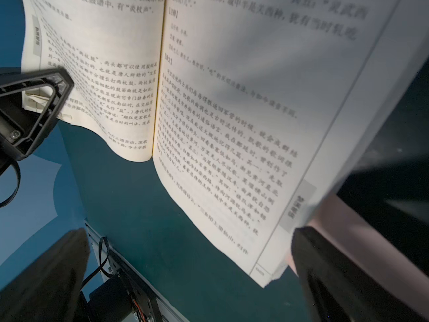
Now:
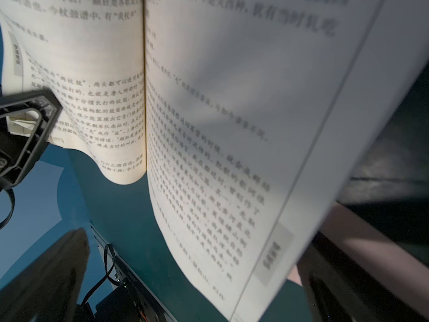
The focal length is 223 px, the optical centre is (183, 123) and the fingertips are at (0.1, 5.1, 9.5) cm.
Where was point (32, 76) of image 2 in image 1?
[49, 56]
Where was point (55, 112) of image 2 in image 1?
[67, 88]
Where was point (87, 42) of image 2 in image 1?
[101, 25]
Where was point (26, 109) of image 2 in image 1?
[42, 84]
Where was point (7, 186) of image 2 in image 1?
[18, 156]
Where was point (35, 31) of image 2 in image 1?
[63, 10]
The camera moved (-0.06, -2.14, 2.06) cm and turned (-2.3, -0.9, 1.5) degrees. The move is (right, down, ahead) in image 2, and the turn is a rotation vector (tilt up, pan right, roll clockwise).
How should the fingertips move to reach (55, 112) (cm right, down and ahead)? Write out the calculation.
Same point in image 1: (67, 88)
Lens distortion: small, but non-square pixels can throw off triangulation
Depth by eye ~ 15.2 cm
Right of the camera = (x - centre x) * depth / focal length = (55 - 183) * 15.2 / 223 = -8.7 cm
Down from the camera = (y - centre y) * depth / focal length = (112 - 123) * 15.2 / 223 = -0.7 cm
From the fingertips = (right, down, depth) - fingertips = (-8.7, -0.7, 15.2) - (0.1, 5.1, 9.5) = (-8.8, -5.8, 5.7) cm
Between the fingers? no
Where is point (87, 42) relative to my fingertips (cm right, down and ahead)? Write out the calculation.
Same point in image 1: (101, 25)
Lens distortion: small
Without the rotation = (101, 25) rotated by (2.3, 0.9, -1.5) degrees = (101, 17)
Shift in y = 17 - 42 = -25 px
Pixels from centre = 17 - 123 = -106 px
Depth = (focal length * move down - pixels from centre * move ahead) / shift = (223 * (-2.14) - (-106) * 2.06) / (-25) = (-477.22 - (-218.36)) / (-25) = -258.86 / (-25) = 10.4 cm
Right of the camera ~ -4.5 cm
Down from the camera ~ -3.5 cm
From the fingertips = (right, down, depth) - fingertips = (-4.5, -3.5, 10.4) - (0.1, 5.1, 9.5) = (-4.6, -8.6, 0.9) cm
Between the fingers? no
